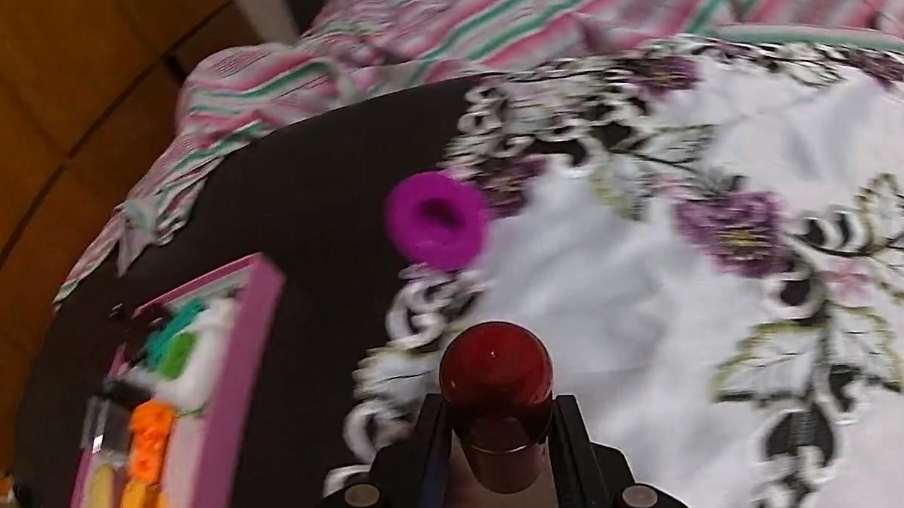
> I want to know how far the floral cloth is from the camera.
182mm
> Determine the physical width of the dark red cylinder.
25mm
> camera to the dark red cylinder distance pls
110mm
